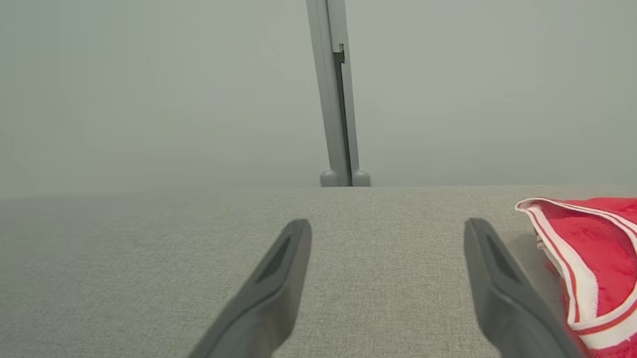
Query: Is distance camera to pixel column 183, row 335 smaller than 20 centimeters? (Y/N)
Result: N
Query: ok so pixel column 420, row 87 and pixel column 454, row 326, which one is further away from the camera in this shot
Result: pixel column 420, row 87
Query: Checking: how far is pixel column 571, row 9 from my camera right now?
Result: about 61.4 centimeters
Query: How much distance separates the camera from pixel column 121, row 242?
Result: about 44.8 centimeters
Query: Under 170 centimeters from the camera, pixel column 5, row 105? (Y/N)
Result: Y
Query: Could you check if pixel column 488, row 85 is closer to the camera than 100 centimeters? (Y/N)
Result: Y
